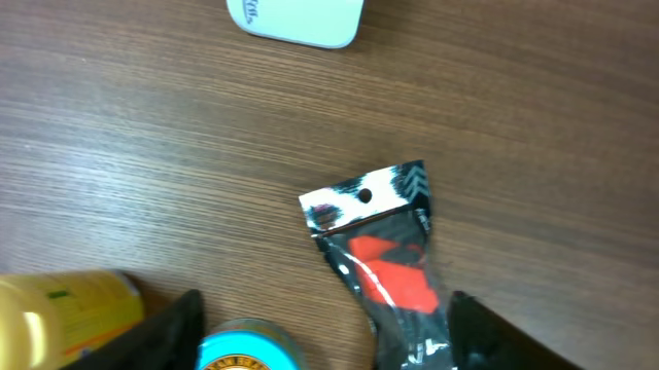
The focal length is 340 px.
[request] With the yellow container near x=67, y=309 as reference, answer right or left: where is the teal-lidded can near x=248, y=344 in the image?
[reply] right
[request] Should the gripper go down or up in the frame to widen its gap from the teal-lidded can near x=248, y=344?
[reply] up
